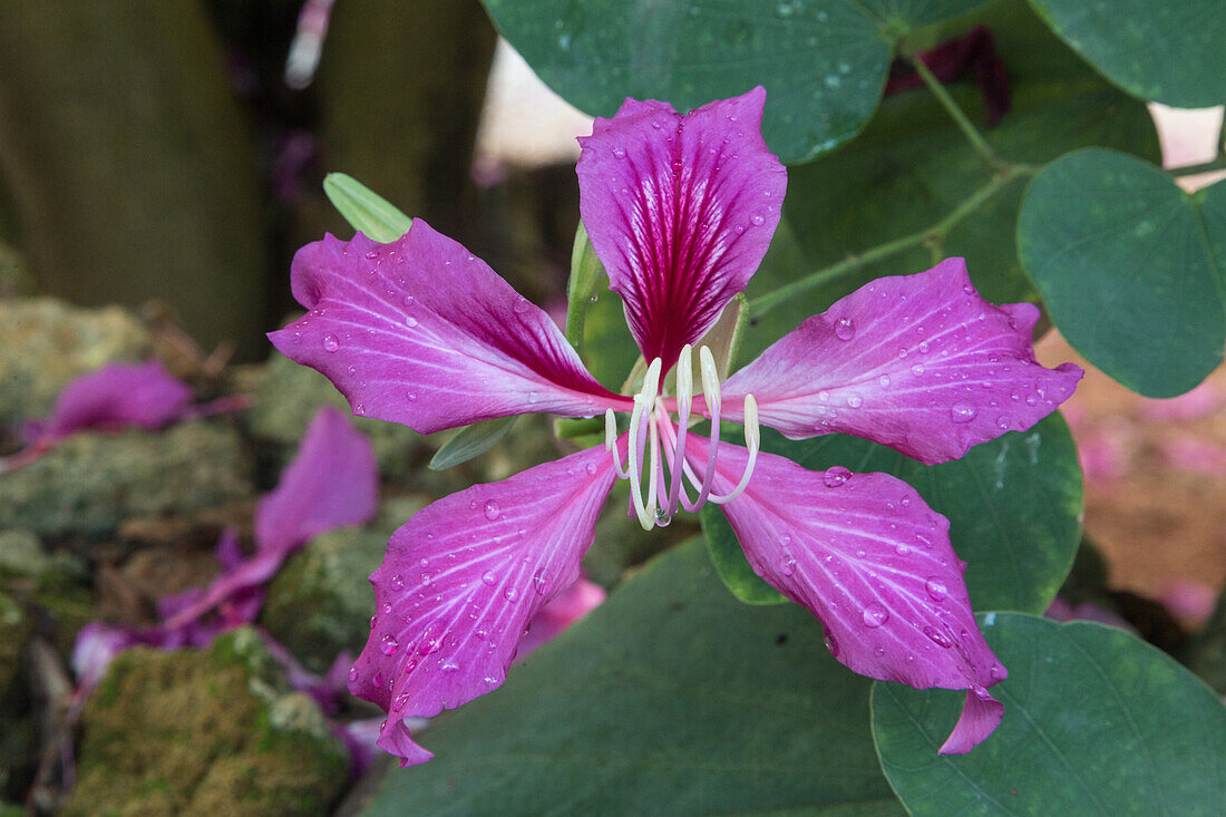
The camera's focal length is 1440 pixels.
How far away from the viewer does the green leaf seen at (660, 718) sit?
Approx. 0.295 metres
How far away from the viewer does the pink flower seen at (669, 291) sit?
Approx. 0.224 metres
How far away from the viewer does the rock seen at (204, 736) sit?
Approx. 0.307 metres
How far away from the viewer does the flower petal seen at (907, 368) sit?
Approx. 0.216 metres
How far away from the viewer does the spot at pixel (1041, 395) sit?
Approx. 0.213 metres
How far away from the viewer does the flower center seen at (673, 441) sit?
Approx. 0.223 metres
